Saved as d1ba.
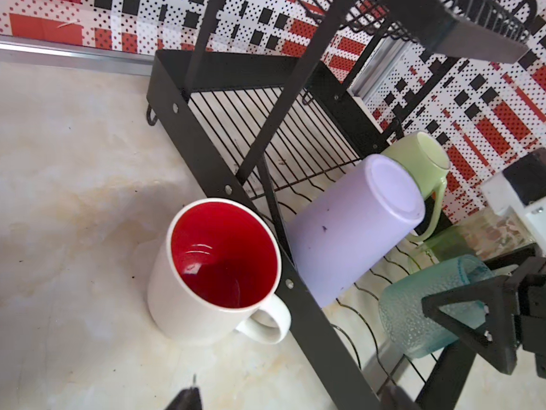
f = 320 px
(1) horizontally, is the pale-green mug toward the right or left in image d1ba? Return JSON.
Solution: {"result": "right"}
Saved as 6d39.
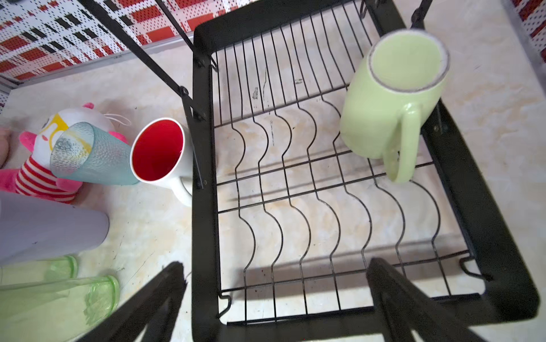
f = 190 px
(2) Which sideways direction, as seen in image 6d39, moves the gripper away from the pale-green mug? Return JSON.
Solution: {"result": "left"}
